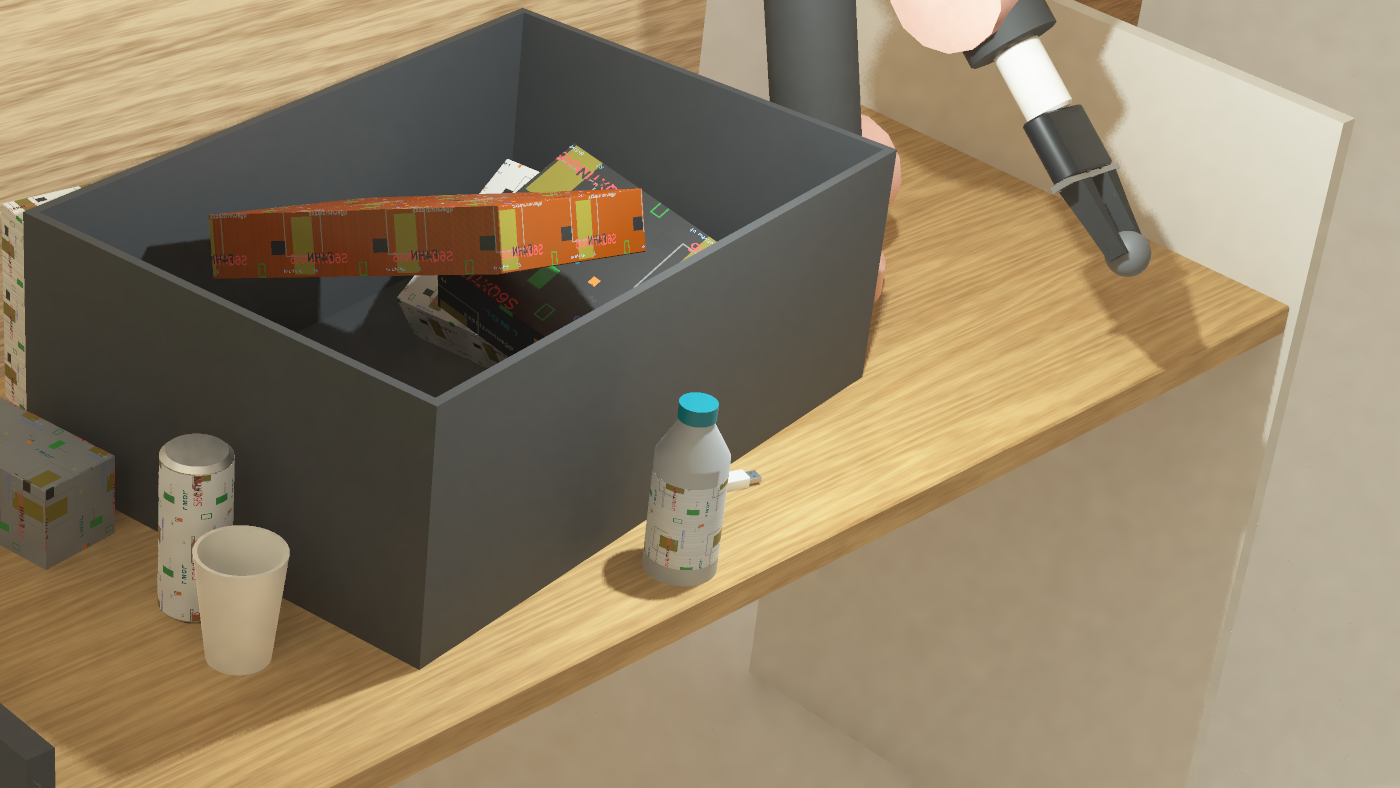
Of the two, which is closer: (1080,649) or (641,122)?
(641,122)

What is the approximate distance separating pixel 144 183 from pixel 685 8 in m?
1.039

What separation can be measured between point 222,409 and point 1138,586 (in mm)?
1194

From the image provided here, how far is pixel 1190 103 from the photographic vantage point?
2676mm

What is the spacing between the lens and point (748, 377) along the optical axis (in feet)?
7.470

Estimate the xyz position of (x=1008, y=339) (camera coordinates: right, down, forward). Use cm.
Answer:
(28.0, -4.9, 254.8)

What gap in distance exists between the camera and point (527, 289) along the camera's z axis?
2.269m

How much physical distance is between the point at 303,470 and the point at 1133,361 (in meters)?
0.860

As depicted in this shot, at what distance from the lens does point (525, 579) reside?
2.095 meters

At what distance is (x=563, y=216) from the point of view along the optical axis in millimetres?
2112

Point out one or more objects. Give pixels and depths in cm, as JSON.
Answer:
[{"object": "can", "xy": [190, 514], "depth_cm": 198.4}, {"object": "cup", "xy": [239, 595], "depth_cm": 194.4}]

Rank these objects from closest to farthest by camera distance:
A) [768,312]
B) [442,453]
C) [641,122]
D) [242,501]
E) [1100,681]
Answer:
[442,453], [242,501], [768,312], [641,122], [1100,681]

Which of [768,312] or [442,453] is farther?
[768,312]

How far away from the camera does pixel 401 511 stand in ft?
6.449

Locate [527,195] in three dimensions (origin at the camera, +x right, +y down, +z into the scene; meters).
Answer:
(-0.135, -0.155, 2.198)

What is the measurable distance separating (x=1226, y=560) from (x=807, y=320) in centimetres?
69.2

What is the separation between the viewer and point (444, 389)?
2359 millimetres

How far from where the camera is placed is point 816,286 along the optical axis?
2.319 m
